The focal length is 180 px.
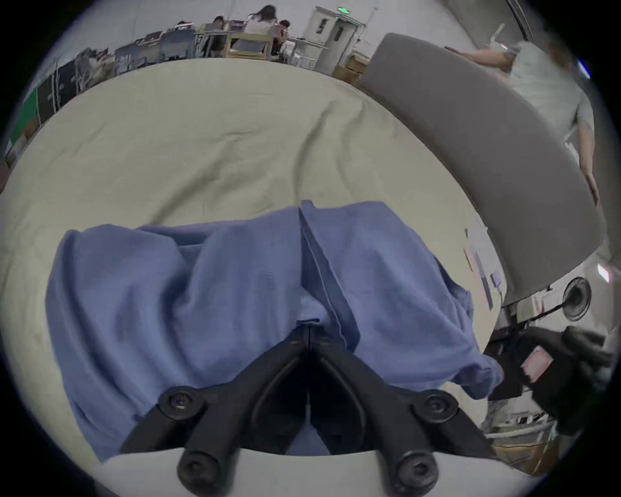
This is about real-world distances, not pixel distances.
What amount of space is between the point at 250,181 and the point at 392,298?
175 millimetres

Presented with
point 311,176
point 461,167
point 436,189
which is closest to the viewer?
point 311,176

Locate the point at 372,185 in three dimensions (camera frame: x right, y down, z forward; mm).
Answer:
(93, -97, 258)

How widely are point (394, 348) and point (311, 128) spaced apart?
33.9 centimetres

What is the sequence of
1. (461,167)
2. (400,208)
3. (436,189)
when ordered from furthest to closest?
(461,167) > (436,189) > (400,208)

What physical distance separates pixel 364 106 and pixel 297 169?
23.24 inches

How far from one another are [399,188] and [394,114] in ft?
2.659

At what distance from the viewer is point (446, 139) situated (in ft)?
1.780

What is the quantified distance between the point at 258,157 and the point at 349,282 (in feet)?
0.572

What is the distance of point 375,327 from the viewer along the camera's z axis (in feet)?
0.431

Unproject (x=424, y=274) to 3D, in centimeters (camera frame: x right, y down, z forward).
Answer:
(11.2, 2.5, 15.8)

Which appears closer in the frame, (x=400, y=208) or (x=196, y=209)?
(x=196, y=209)

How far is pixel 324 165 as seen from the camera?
0.235m

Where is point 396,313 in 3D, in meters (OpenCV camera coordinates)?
(0.071, 0.053, 0.136)

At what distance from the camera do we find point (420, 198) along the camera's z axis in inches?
12.25

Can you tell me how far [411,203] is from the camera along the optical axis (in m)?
0.286

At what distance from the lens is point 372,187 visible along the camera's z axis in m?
0.253

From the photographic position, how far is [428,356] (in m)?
0.121

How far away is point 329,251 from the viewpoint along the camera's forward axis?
5.90 inches

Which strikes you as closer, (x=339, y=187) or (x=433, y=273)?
(x=433, y=273)

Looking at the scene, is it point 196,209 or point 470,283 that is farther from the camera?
point 470,283

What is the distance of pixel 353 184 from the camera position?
0.782 feet
